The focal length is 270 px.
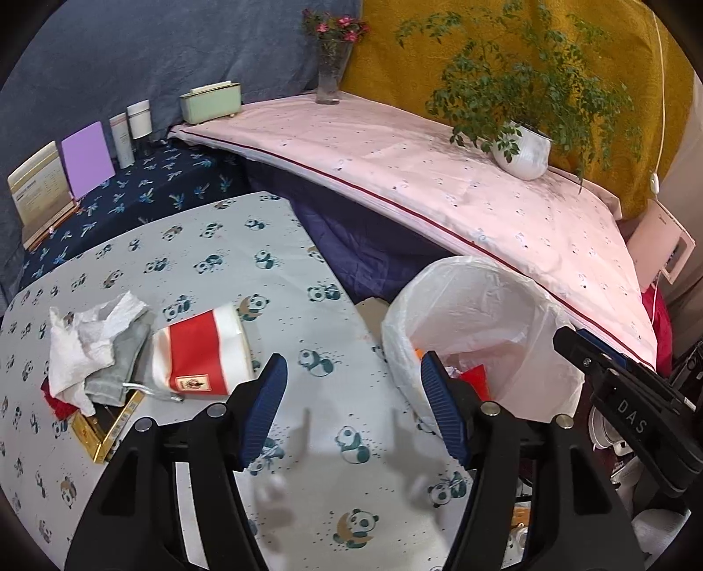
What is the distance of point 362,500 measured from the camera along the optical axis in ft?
0.51

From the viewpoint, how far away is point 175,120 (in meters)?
0.67

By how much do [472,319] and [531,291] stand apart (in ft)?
0.36

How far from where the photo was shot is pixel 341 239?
71.5 centimetres

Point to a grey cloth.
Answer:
(119, 365)

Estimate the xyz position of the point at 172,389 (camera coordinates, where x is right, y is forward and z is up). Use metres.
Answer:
(-0.143, 0.169, -0.083)

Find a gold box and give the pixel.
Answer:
[106, 428]

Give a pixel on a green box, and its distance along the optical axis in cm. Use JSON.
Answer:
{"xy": [211, 103], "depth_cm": 61.4}

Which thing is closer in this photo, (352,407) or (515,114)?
(352,407)

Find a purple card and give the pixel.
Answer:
[88,158]

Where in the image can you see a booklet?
[38,189]

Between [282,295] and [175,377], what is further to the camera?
[282,295]

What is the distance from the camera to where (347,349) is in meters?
0.24

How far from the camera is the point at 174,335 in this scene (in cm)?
19.6

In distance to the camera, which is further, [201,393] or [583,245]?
[583,245]

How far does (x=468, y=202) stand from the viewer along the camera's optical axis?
1.324ft

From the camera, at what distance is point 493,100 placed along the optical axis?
0.45m

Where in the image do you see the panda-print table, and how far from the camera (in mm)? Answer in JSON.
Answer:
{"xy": [211, 246], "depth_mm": 323}

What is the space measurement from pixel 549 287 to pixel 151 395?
1.582ft

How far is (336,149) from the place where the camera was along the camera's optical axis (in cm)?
46.1

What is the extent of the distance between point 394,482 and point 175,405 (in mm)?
195

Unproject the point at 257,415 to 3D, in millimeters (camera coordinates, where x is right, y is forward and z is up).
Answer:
(-31, 79, -43)

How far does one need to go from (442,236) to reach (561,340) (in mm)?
247
